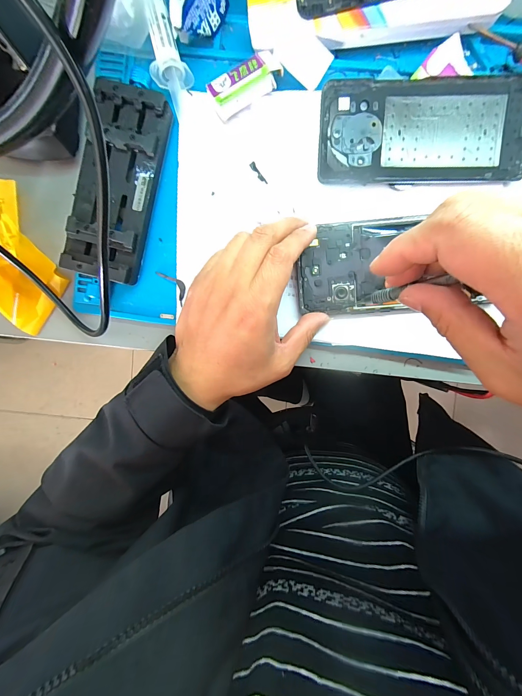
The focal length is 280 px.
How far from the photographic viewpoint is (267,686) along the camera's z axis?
0.492ft

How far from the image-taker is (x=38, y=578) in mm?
210

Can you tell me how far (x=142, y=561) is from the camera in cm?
17.7

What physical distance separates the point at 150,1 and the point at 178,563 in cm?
40.6

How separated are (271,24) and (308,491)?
418mm

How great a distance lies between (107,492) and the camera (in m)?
0.23

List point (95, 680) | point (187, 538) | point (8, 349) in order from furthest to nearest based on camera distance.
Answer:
point (8, 349)
point (187, 538)
point (95, 680)

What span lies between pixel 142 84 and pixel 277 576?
40.4 centimetres

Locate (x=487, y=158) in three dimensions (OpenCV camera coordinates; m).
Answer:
(0.180, -0.150, 0.216)

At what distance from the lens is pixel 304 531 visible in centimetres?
26.4

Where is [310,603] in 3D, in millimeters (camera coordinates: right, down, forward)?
(35, 176, 194)

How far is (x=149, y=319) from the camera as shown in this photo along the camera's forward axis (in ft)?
0.82

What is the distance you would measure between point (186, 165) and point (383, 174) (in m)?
0.17

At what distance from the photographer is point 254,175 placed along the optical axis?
230mm

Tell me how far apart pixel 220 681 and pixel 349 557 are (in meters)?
0.14

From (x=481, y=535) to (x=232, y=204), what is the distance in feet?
1.14

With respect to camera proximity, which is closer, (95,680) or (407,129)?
(95,680)

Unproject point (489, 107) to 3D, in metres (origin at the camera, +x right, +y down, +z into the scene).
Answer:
(0.177, -0.186, 0.210)

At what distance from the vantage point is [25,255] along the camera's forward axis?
256 millimetres

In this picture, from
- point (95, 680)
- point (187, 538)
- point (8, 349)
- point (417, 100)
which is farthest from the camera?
point (8, 349)

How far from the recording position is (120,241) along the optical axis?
225 millimetres

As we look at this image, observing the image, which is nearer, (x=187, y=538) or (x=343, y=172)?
(x=187, y=538)
